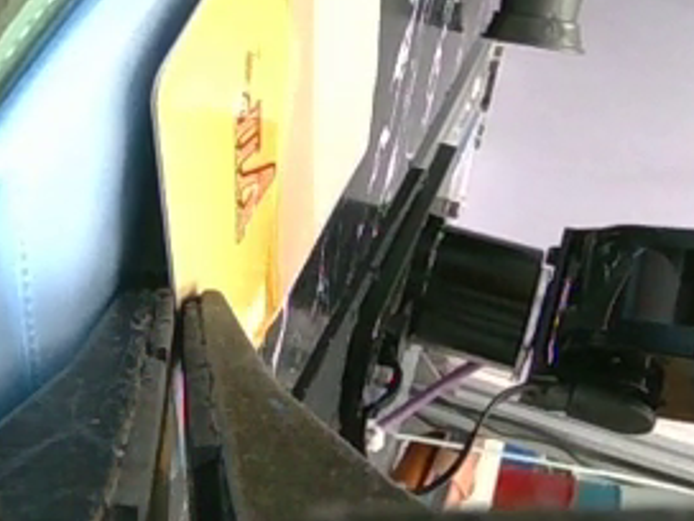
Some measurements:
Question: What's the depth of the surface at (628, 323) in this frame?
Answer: Looking through the camera, the surface at (628, 323) is about 51.1 centimetres away.

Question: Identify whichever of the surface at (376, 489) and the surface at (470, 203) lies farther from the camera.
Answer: Ranking the surface at (376, 489) and the surface at (470, 203) by depth, the farther comes out as the surface at (470, 203).

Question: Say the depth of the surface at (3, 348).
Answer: Looking through the camera, the surface at (3, 348) is about 10.3 centimetres away.

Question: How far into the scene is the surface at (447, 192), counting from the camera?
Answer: The distance from the camera to the surface at (447, 192) is 65.3 centimetres.

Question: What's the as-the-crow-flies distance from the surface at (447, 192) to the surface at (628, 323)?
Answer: The direct distance between the surface at (447, 192) and the surface at (628, 323) works out to 17.0 centimetres.

